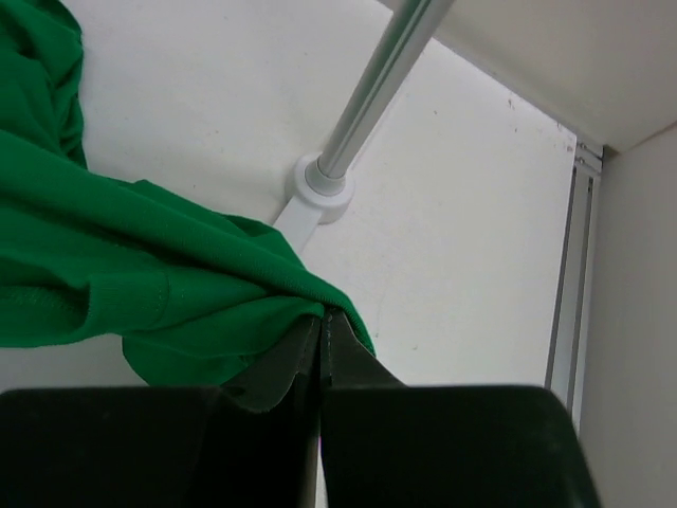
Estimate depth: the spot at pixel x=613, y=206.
56.6 cm
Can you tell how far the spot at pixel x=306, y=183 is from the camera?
35.2 cm
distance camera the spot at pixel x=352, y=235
38.3 cm
